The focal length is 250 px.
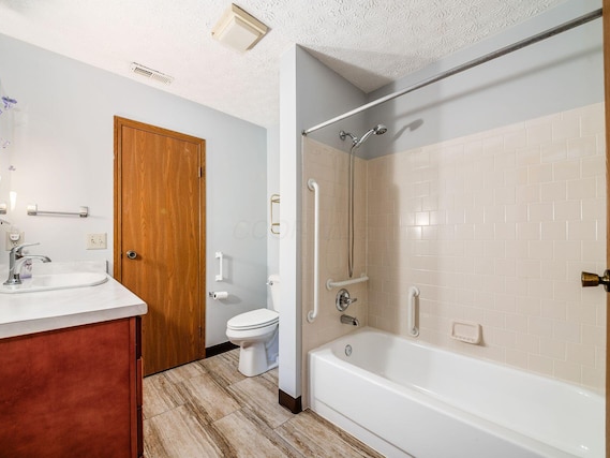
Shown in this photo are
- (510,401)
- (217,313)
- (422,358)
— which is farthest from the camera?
(217,313)

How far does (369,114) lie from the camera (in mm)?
2181

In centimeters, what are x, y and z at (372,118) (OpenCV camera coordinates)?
(57, -93, 216)

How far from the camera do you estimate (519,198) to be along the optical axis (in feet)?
4.88

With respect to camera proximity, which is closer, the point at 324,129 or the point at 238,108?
the point at 324,129

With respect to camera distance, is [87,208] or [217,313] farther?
[217,313]

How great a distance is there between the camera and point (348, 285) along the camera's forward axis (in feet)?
6.53

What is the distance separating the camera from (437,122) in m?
1.80

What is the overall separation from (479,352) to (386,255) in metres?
0.83

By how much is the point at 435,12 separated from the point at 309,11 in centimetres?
70

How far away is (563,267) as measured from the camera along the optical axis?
1361mm

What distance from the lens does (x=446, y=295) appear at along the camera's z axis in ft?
5.73

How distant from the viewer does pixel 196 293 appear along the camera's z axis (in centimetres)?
232

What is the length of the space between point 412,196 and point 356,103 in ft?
3.04

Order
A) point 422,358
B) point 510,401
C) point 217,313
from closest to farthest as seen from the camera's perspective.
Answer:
point 510,401, point 422,358, point 217,313

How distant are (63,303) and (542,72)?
260 cm

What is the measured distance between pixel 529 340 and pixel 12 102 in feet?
9.42

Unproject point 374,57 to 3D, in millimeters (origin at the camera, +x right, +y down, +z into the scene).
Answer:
(483, -1198, 1786)

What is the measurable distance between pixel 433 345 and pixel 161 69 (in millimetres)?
2809

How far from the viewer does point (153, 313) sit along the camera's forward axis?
2.07 metres

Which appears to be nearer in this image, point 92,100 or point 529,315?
point 529,315

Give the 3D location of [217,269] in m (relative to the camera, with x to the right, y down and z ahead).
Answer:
(-0.86, 0.40, 2.47)

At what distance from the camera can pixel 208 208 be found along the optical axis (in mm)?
2409
